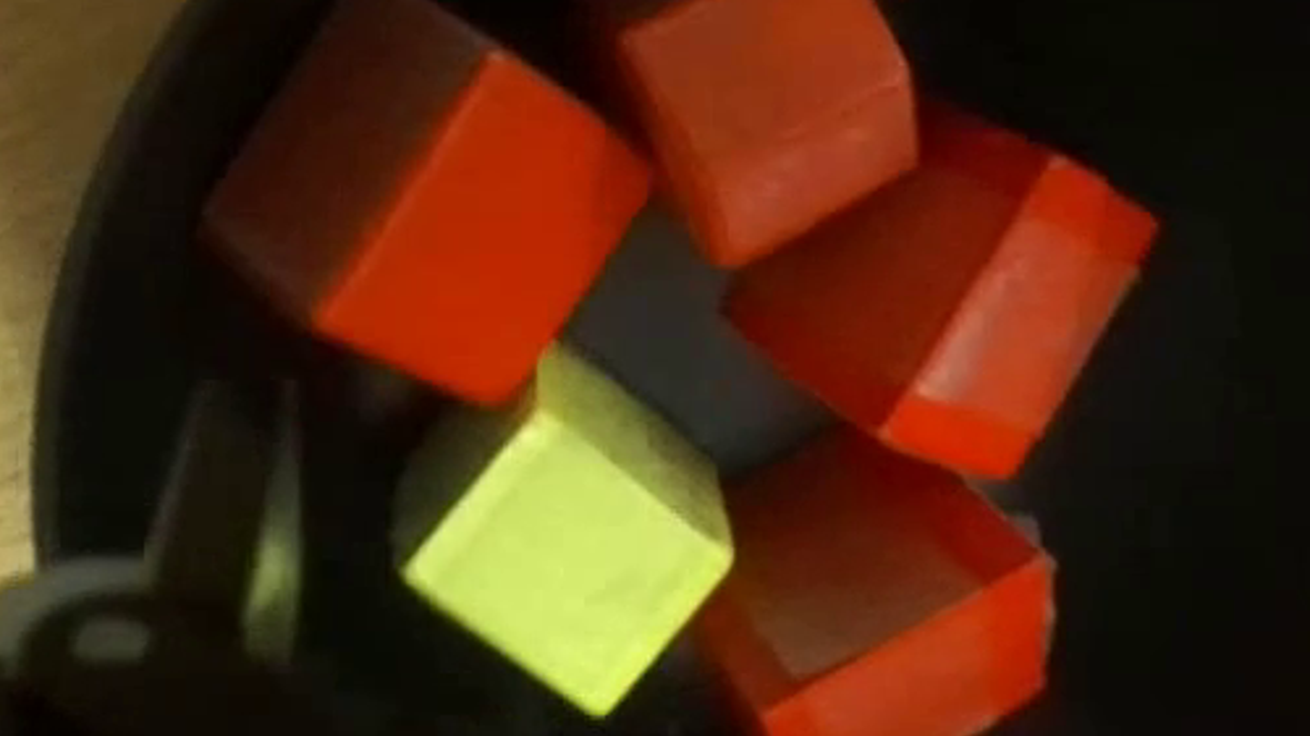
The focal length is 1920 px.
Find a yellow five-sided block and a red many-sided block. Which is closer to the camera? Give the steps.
Yellow five-sided block: at (567, 546), depth ≈ 23.6 cm
Red many-sided block: at (428, 200), depth ≈ 21.2 cm
Depths: 21.2 < 23.6
Closer to the camera: red many-sided block
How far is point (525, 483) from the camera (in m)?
0.232
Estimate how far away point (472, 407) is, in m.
0.248
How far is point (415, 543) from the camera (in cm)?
23.7
